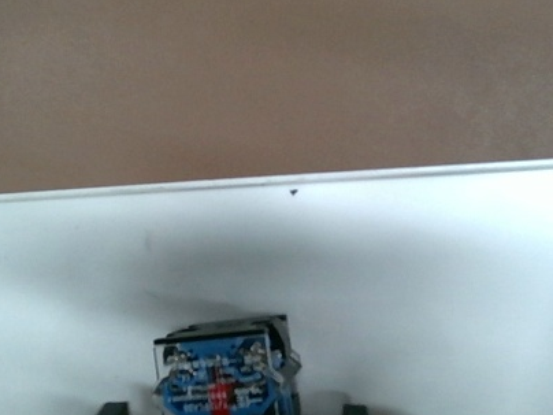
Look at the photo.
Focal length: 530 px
So how far away from us is the spot at (242, 344) in this picture? ~14.5 centimetres.
hey which is further back, the spot at (240, 252) or the spot at (244, 122) The spot at (244, 122).
Of the spot at (304, 400) and the spot at (507, 107), which lies nearer to the camera? The spot at (304, 400).
Estimate depth: the spot at (208, 125). ~38.9 centimetres.
